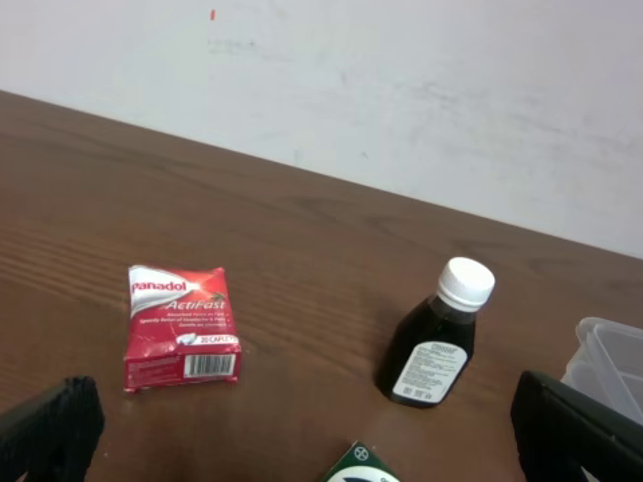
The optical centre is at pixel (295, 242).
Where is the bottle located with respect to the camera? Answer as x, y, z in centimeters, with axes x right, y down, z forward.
(8.6, 6.8, 27.6)
